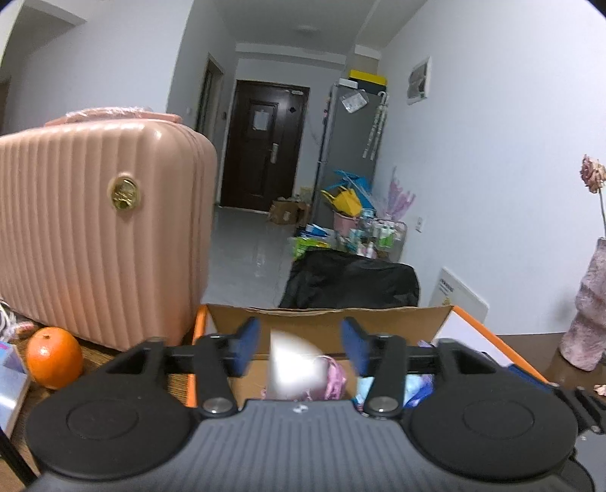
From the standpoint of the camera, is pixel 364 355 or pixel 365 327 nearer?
pixel 364 355

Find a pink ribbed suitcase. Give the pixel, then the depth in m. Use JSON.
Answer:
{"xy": [94, 227], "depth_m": 0.193}

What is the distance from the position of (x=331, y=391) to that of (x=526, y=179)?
1.041 metres

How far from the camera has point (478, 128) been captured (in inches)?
41.71

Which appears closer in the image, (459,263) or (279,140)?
(459,263)

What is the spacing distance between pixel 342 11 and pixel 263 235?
9.257 ft

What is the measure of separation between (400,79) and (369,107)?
466 mm

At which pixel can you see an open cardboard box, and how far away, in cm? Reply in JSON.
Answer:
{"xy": [325, 321], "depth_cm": 30.4}

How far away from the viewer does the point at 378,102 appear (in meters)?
2.461

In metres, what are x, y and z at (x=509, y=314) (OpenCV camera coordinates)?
(0.742, 0.219, 0.797)

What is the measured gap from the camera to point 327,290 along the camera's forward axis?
1.052 metres

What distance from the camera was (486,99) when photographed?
3.182 ft

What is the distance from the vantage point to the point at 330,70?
376.5 cm

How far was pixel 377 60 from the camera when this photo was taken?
280.6 centimetres

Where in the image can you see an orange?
[52,357]

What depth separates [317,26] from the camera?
265.1 cm

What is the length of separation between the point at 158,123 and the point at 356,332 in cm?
20.2

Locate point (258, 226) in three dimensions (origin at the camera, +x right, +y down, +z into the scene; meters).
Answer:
(-0.589, -0.365, 3.792)

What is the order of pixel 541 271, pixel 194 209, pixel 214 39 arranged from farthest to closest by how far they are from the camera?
1. pixel 214 39
2. pixel 541 271
3. pixel 194 209

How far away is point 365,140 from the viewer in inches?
102.22
